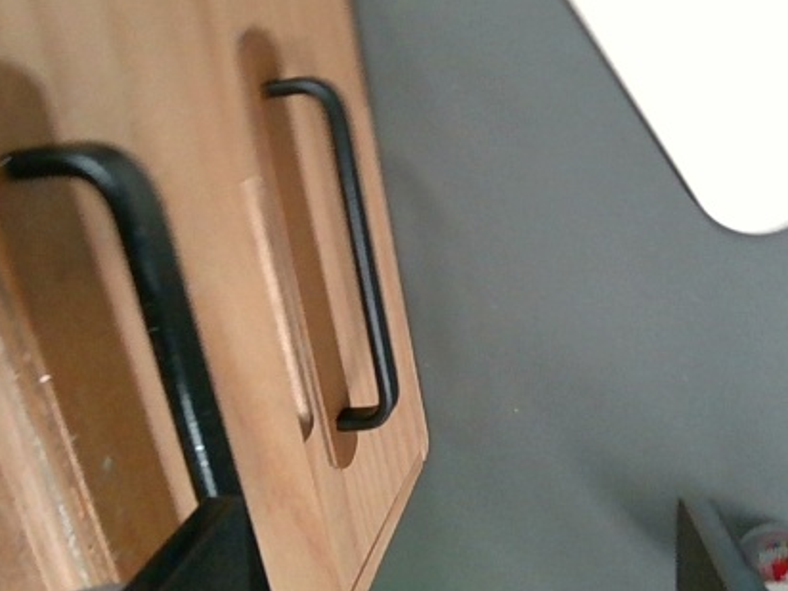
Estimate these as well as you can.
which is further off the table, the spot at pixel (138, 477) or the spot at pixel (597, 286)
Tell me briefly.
The one that's higher is the spot at pixel (138, 477).

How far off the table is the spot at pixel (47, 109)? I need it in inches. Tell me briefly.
Measured up from the table, the spot at pixel (47, 109) is at 10.3 in.

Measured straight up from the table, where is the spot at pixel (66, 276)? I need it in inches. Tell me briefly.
Relative to the table, the height of the spot at pixel (66, 276) is 10.8 in.

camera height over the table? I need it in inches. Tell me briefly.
The camera is 17.0 in above the table.

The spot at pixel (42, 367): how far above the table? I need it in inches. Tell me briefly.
Measured up from the table, the spot at pixel (42, 367) is at 11.5 in.

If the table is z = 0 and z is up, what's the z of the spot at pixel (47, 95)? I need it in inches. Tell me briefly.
Relative to the table, the height of the spot at pixel (47, 95) is 10.2 in.

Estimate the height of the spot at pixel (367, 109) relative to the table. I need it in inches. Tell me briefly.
Relative to the table, the height of the spot at pixel (367, 109) is 0.0 in.

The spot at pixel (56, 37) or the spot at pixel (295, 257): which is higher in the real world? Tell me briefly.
The one that's higher is the spot at pixel (56, 37).

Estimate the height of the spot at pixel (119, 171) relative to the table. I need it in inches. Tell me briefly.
Relative to the table, the height of the spot at pixel (119, 171) is 10.9 in.

